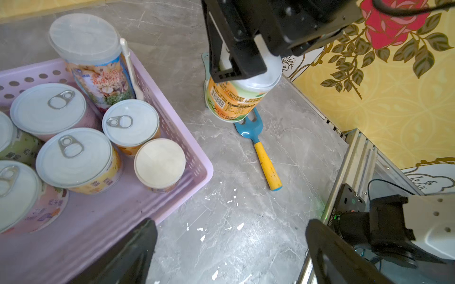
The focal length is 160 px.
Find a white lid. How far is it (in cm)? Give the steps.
Pixel: (135, 131)
Edges: (130, 99), (130, 146)
Apparent span = 146 - 99 = 47 px
Physical span ≈ 7.3 cm
Depth = focal length × physical span / apparent span = 160 × 7.3 / 47 = 24.9 cm
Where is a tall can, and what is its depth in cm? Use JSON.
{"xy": [79, 165], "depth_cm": 20.0}
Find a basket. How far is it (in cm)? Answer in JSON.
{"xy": [43, 256], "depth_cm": 20.3}
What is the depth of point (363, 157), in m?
0.473
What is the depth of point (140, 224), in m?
0.090
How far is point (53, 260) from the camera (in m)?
0.205
